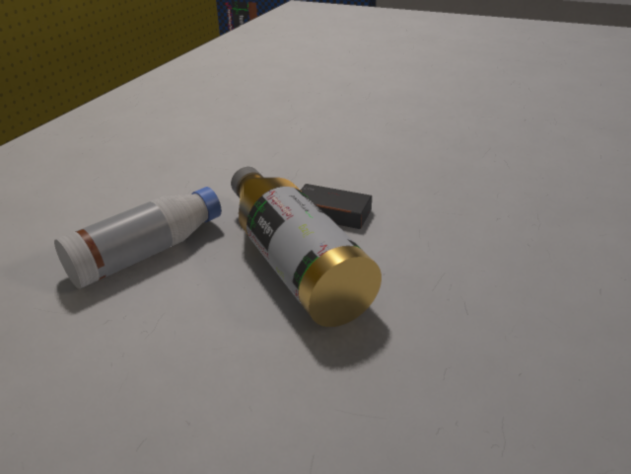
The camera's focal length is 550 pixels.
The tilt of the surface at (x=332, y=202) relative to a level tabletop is 1 deg.
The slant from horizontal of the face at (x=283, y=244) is 52 deg.
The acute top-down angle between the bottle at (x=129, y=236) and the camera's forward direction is 48 deg.
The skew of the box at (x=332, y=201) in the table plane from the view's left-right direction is 21 deg.
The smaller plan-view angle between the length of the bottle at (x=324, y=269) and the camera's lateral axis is 62 deg.
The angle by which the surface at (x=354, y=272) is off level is 90 deg.
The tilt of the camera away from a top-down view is 55 deg.
